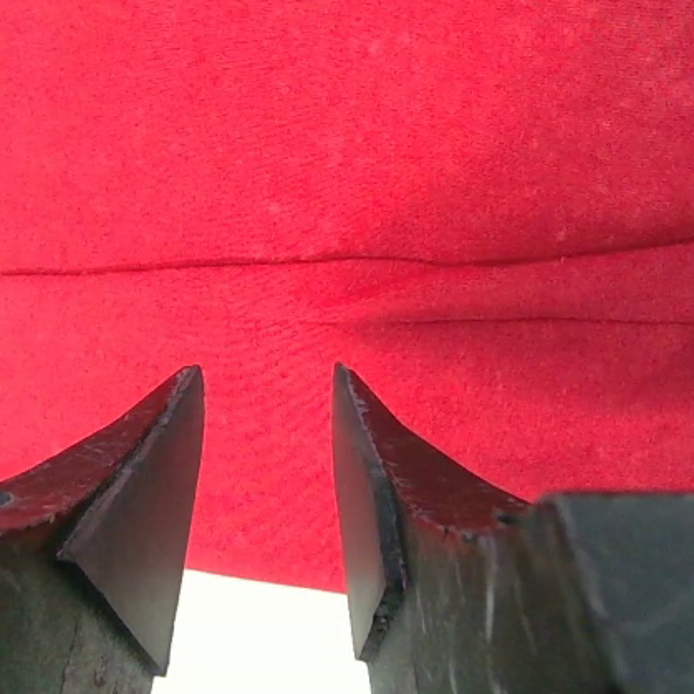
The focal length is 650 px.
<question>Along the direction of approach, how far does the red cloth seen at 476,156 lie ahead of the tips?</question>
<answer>Close to 5.2 cm.</answer>
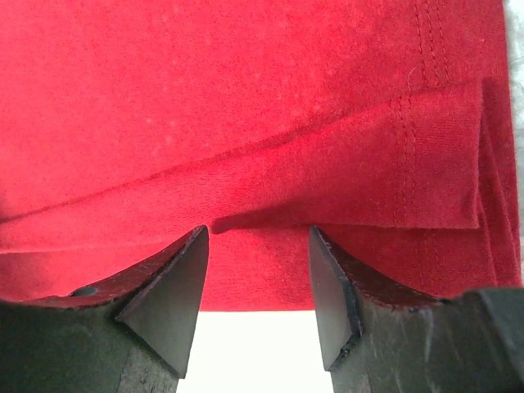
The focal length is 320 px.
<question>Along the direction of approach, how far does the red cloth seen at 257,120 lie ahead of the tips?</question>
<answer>Close to 3.7 cm.</answer>
